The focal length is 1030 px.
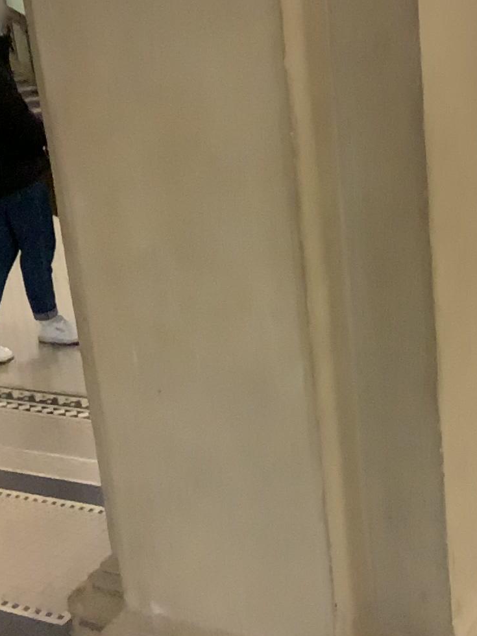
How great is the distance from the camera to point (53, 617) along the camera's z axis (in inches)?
112

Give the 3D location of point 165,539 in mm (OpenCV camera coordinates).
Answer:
(-156, 477, 2259)

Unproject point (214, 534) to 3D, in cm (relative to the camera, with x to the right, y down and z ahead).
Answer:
(-5, 45, 217)

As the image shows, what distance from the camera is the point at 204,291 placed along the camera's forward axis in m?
1.99

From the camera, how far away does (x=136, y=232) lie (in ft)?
6.67

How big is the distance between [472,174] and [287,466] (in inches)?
27.7

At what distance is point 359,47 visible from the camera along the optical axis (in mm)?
1863

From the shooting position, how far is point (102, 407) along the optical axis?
2.21 metres

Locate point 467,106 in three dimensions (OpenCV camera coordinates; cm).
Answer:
(46, -43, 204)

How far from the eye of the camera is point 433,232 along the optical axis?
1.93 metres

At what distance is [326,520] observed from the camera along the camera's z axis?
2.03 m

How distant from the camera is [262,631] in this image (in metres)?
2.18

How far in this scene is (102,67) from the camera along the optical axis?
1954 millimetres

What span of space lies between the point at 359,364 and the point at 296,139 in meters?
0.47

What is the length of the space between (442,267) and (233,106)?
0.52 metres
